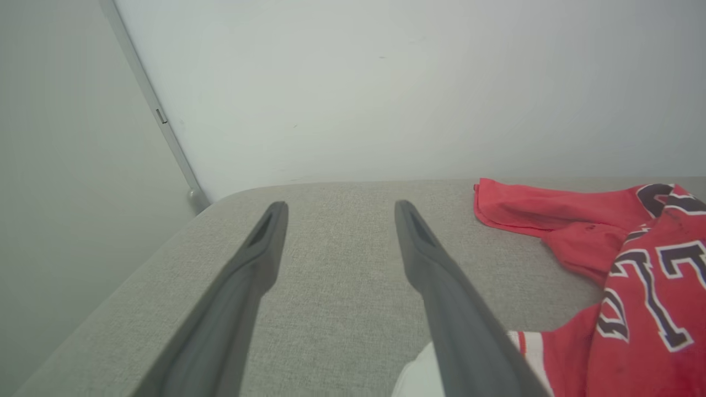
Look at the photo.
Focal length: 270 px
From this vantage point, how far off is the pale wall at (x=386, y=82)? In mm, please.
Estimated at 525 mm.

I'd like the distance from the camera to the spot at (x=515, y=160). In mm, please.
544 mm from the camera.

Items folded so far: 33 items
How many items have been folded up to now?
So far, 33 items have been folded.

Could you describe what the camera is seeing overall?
Two dark gripper fingers reach over a flat, speckled grey surface with pale walls behind and to the left. Some red fabric with white and black lettering lies crumpled on the right, and something white is partly visible near the bottom.

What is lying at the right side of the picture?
A red garment with lettering, perhaps a jersey.

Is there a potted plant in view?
No, there isn't.

